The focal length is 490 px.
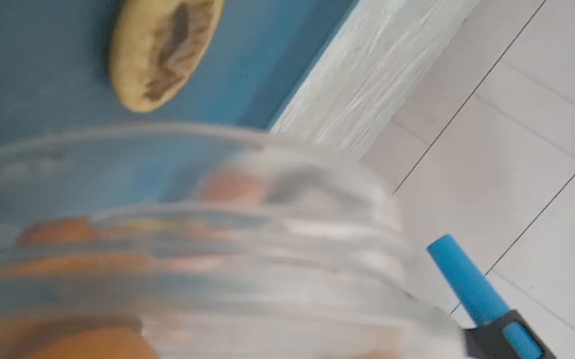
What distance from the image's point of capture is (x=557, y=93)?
588 millimetres

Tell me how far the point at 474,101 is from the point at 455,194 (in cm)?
9.0

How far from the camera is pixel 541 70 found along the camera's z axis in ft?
1.940

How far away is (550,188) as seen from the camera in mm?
579

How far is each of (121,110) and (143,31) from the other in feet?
0.071

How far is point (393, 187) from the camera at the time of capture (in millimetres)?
602

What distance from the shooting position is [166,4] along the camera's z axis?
3.46 inches

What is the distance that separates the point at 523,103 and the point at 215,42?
20.77 inches

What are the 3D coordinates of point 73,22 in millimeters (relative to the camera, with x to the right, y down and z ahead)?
(-35, -24, 78)

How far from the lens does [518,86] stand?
1.945ft

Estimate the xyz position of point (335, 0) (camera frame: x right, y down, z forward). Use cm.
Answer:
(1.2, -5.1, 17.4)

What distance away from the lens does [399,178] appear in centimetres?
60.3

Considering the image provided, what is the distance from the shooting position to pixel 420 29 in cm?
37.1

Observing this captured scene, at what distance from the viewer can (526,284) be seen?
1.876 ft

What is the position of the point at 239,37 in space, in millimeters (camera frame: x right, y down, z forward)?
(-14, -33, 135)
